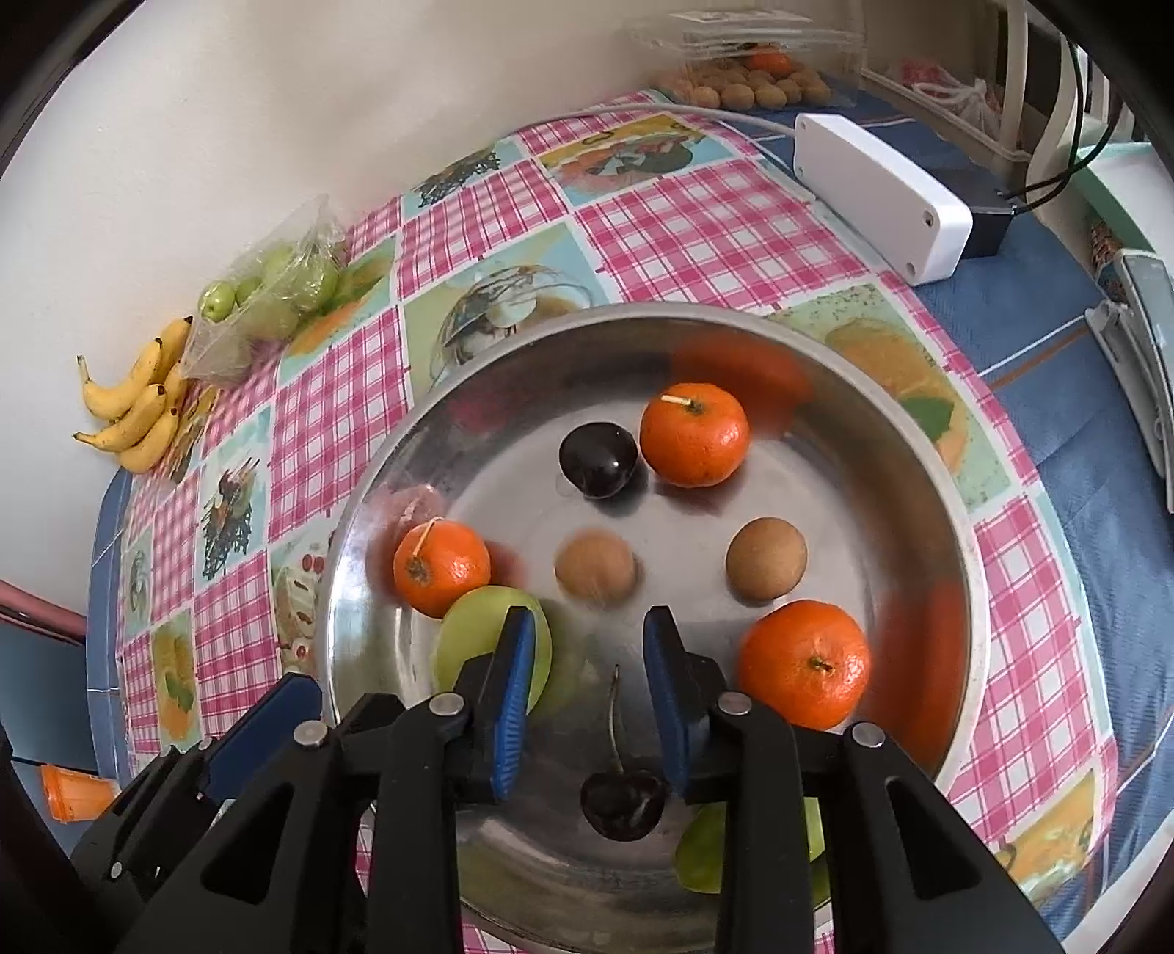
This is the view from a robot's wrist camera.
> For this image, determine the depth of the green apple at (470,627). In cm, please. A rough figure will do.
13
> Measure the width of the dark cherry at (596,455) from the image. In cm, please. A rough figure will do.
3
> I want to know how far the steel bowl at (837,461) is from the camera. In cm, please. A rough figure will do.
13
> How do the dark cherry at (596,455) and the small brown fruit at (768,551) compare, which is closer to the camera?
small brown fruit
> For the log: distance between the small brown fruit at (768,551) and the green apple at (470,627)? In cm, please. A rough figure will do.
9
